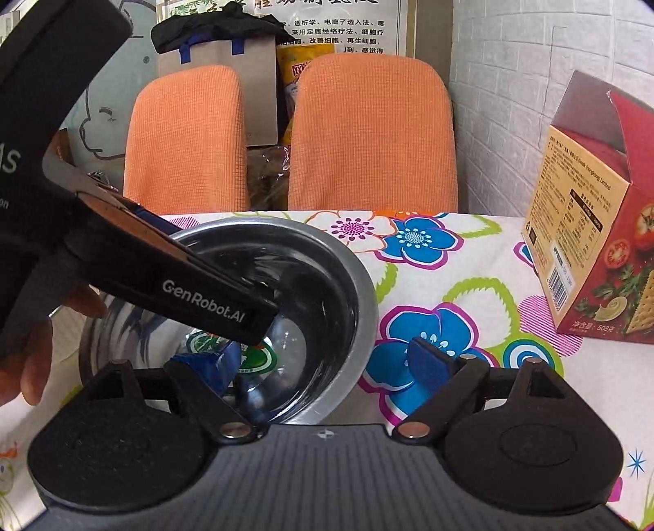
Q1. Okay, the flowered tablecloth near column 470, row 286 versus the brown paper bag near column 220, row 57: which one's closer to the camera?
A1. The flowered tablecloth.

Q2. In this image, is the point at column 153, row 392 over 4 inches away from the camera? (yes/no)
A2. No.

Q3. Depth reading at the point at column 416, row 135, in inches? A rough figure will do. Don't use digits.
A3. Twenty-five inches.

Q4. I'd like to know which is nearer the camera: the point at column 541, row 174 or the point at column 278, row 393.
A4. The point at column 278, row 393.

Q5. Where along the depth axis is the point at column 119, row 73, counting from the camera, in inches? A rough figure will do. Don't use digits.
A5. Thirty-six inches.

Q6. What depth does the camera see the point at column 433, row 181 at, in inches? A rough figure will do. Don't use digits.
A6. Twenty-six inches.

Q7. Quick check: how far is the brown paper bag near column 220, row 57 from the point at column 433, row 181, in inches? A rough figure will do. Don't use digits.
A7. Thirty inches.

